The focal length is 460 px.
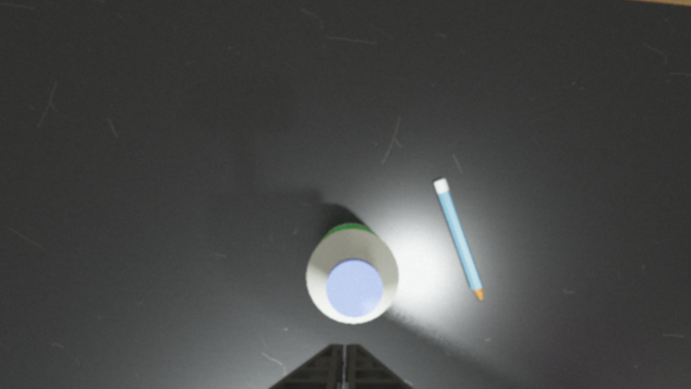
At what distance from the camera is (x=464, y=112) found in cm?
39.3

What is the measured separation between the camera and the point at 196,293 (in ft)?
1.277

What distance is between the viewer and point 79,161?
0.392 metres

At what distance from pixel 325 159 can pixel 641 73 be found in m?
0.280

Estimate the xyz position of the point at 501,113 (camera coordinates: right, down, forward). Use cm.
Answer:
(13.3, -6.9, 39.3)

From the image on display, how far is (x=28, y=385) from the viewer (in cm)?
38.8

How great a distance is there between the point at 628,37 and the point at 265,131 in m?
0.321

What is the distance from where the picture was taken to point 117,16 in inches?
15.56

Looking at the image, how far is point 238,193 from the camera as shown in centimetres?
39.1

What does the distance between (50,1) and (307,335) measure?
14.19 inches

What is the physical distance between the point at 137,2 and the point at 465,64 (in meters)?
0.286

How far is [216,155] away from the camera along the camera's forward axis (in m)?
0.392

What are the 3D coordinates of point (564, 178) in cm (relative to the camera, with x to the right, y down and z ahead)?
(18.5, -1.4, 39.1)

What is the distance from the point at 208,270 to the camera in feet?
1.279

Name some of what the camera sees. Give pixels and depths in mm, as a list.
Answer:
- pencil (459, 238): 381 mm
- bottle (352, 276): 242 mm
